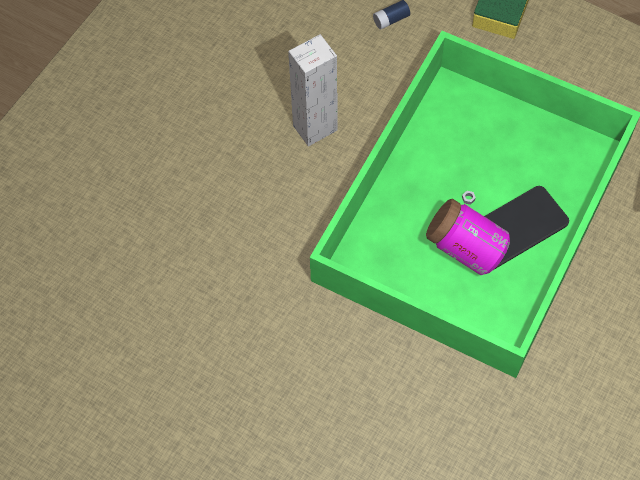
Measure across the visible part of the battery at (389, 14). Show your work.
Physical size ≈ 5.5 cm
Opposite edges: (375, 22), (408, 6)
Size in pixels = √((408 - 375)² + (22 - 6)²) = 37 px
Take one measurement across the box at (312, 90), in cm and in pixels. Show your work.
Physical size ≈ 6.1 cm
Opposite edges: (291, 91), (336, 89)
Size in pixels = √((336 - 291)² + (91 - 89)²) = 45 px
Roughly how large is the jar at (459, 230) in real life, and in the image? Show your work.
Physical size ≈ 10.2 cm
Opposite edges: (435, 215), (502, 258)
Size in pixels = √((502 - 435)² + (258 - 215)²) = 80 px
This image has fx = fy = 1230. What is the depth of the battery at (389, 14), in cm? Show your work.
Distance = focal length · physical size / size in pixels = 1230 · 5.5 / 37 = 182.8 cm
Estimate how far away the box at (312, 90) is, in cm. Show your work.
Distance = focal length · physical size / size in pixels = 1230 · 6.1 / 45 = 166.7 cm
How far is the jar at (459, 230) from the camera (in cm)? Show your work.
Distance = focal length · physical size / size in pixels = 1230 · 10.2 / 80 = 156.8 cm
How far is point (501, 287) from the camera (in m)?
1.65
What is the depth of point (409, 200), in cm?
170.9
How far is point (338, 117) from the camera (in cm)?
177.4
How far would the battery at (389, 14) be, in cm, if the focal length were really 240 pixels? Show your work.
Distance = focal length · physical size / size in pixels = 240 · 5.5 / 37 = 35.7 cm
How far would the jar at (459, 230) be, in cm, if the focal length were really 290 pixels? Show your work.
Distance = focal length · physical size / size in pixels = 290 · 10.2 / 80 = 37.0 cm
